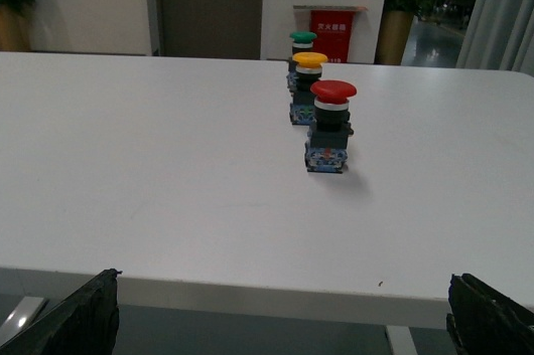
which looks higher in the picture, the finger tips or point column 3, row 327 the finger tips
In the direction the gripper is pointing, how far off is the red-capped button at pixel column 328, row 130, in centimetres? roughly 24.3 centimetres
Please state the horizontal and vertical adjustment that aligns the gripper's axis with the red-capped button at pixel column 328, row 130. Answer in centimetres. 6.1 centimetres right; 5.3 centimetres down
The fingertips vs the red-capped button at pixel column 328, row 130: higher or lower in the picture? lower
